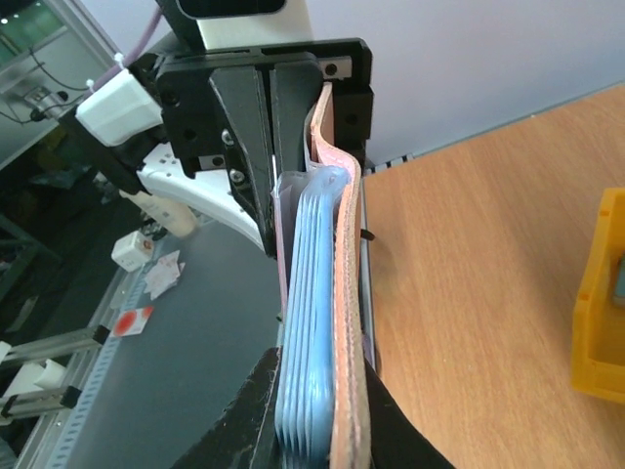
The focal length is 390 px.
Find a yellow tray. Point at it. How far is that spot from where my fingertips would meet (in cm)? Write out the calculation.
Where the fingertips would meet: pixel (312, 368), depth ≈ 9.5 cm
Yellow tray: pixel (598, 376), depth ≈ 29.1 cm
Forward = object depth − fingertip depth = 29.1 − 9.5 = 19.6 cm
Right of the fingertips ≈ 22.0 cm
Down from the fingertips ≈ 7.7 cm
Straight-line distance = √(forward² + right² + down²) = √(19.6² + 22.0² + 7.7²) = 30.5 cm
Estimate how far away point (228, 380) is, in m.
0.508
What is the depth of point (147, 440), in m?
0.503
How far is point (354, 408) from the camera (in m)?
0.061
